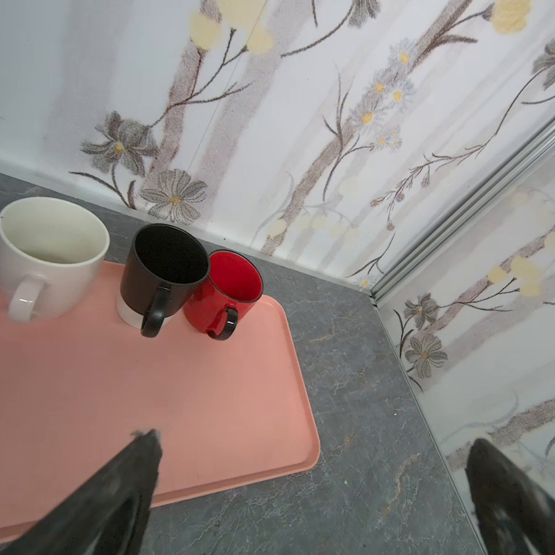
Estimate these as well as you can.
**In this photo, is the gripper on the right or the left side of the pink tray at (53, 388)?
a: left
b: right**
b

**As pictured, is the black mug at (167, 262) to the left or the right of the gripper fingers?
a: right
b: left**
b

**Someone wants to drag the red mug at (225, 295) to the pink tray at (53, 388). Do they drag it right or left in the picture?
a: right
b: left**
b

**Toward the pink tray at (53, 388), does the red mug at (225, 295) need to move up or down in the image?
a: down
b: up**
a

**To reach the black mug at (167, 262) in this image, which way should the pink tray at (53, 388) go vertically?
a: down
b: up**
b

